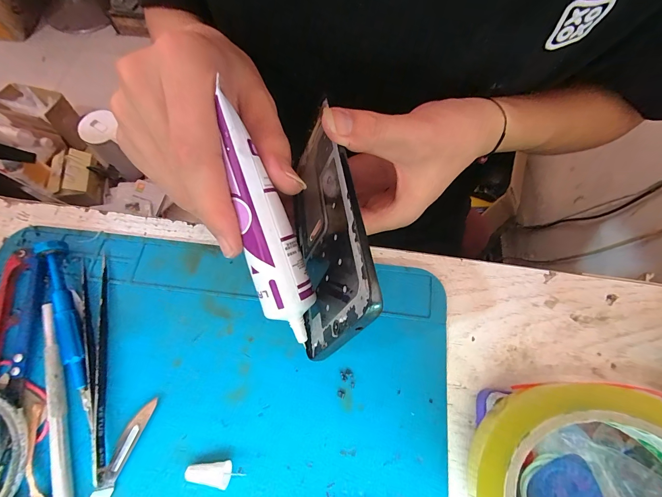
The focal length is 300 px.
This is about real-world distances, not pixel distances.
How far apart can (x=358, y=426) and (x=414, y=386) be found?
3.9 cm

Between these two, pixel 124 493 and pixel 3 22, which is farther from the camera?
pixel 3 22

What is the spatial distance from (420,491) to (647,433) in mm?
104

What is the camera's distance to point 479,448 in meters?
0.150

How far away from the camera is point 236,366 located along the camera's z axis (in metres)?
0.180

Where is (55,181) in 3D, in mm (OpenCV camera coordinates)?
(-1004, -245, 1105)

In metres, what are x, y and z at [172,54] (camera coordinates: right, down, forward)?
(-0.069, -0.084, 0.131)

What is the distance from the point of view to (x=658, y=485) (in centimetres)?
11.4

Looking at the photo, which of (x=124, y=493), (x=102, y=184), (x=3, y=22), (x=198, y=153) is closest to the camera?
(x=198, y=153)

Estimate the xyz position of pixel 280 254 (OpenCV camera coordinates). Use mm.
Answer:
(-25, 3, 146)

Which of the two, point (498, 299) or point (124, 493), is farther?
point (498, 299)

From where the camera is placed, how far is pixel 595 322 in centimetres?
19.6

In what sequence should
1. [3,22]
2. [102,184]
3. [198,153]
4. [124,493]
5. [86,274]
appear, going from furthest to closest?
[3,22]
[102,184]
[86,274]
[124,493]
[198,153]

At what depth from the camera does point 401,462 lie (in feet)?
0.540

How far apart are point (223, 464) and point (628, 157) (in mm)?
829

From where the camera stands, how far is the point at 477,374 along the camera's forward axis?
18.2 centimetres

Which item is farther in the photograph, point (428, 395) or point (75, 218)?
point (75, 218)

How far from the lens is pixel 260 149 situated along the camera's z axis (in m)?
0.147

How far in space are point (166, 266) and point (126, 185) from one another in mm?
1119

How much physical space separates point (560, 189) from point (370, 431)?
0.868 metres

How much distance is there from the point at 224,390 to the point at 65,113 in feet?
4.779

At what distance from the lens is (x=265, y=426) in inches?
6.69

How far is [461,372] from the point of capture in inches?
7.20
